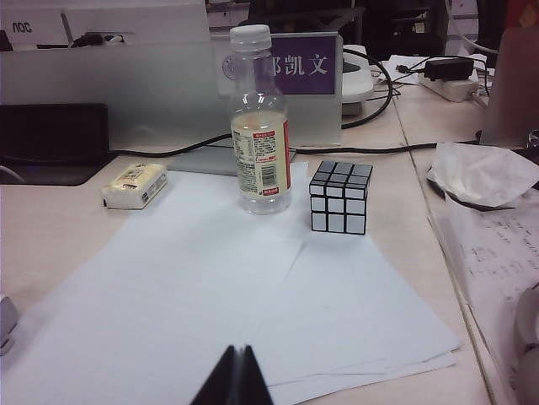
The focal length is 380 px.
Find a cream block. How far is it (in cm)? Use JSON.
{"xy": [136, 185], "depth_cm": 48.4}
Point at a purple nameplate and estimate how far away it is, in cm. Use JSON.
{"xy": [305, 64], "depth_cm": 55.3}
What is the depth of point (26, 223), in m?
0.479
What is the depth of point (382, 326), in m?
0.306
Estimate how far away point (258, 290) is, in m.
0.349
